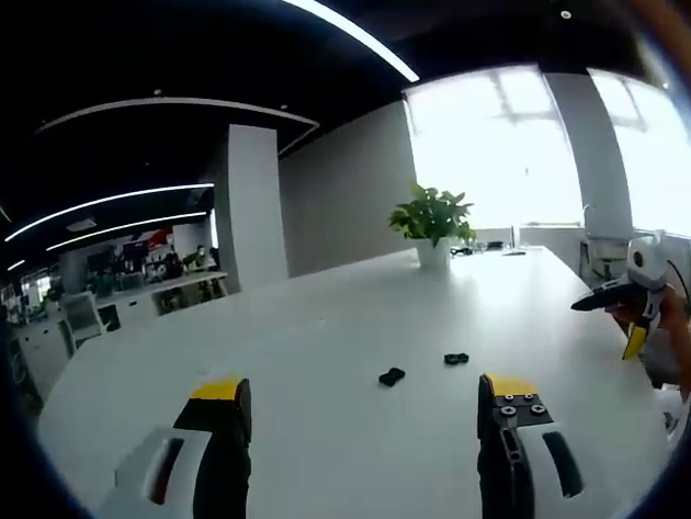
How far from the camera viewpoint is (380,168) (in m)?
2.73

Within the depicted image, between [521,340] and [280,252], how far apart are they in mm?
3578

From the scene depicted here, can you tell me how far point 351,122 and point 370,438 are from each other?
135.23 inches

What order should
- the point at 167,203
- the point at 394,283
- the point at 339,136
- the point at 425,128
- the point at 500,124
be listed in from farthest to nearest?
the point at 167,203
the point at 339,136
the point at 425,128
the point at 500,124
the point at 394,283

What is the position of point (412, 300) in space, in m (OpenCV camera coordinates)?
(0.163, 0.098, 0.540)

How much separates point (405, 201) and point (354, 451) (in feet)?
8.76

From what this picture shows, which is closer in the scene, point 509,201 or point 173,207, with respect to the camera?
point 509,201

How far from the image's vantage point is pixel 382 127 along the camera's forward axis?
2.59 meters

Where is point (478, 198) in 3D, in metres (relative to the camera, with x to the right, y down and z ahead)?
(1.361, -0.654, 2.055)

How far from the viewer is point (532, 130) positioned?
4.801 feet

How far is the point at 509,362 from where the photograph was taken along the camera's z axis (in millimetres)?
217

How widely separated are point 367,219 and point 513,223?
201.7 cm

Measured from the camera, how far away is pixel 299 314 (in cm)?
54.1

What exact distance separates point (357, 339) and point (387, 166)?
265.3 cm

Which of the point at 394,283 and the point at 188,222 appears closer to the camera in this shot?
the point at 394,283

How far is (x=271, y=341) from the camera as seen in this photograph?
39.6cm

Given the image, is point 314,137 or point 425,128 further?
point 314,137

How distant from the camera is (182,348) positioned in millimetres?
372

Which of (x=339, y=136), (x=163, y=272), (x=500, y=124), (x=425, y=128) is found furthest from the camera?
(x=163, y=272)

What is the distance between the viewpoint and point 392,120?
2.48 metres

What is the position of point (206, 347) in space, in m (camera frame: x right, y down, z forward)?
(-0.280, 0.170, 0.380)

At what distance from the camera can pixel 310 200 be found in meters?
3.65

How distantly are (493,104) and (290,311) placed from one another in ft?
8.82
